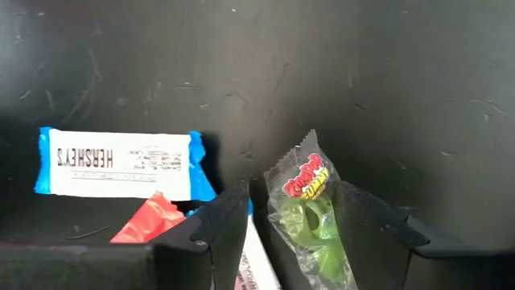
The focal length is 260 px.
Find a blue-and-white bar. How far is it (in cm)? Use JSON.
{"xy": [117, 163], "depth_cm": 12.7}
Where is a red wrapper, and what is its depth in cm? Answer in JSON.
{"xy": [149, 221], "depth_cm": 12.1}
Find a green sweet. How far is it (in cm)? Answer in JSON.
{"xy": [310, 217], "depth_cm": 11.0}
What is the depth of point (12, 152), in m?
0.138
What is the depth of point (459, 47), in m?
0.108
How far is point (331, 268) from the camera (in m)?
0.109
